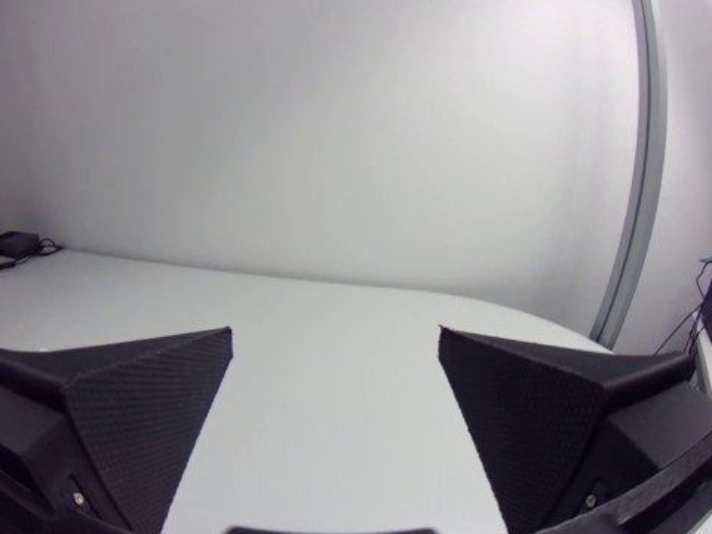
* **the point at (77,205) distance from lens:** 77.2 cm
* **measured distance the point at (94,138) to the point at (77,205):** 22.7 cm
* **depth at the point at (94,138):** 69.2 cm
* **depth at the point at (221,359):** 10.1 cm
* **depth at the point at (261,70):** 63.7 cm
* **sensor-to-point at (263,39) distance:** 60.7 cm
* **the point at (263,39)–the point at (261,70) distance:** 7.7 cm
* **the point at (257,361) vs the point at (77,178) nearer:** the point at (257,361)
